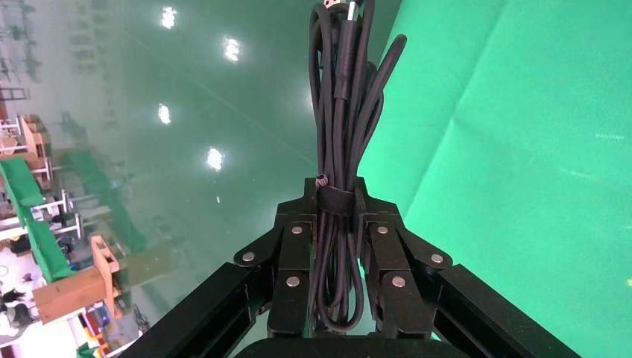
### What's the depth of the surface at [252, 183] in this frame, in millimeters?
Looks like 639 mm.

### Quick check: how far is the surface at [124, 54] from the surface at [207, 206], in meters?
~0.471 m

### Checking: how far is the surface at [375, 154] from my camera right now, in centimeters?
It's about 45.1 cm away.

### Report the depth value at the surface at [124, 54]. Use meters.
Depth: 0.846 m.

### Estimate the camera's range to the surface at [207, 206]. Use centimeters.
Its depth is about 77.2 cm.

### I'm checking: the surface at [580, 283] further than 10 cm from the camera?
yes

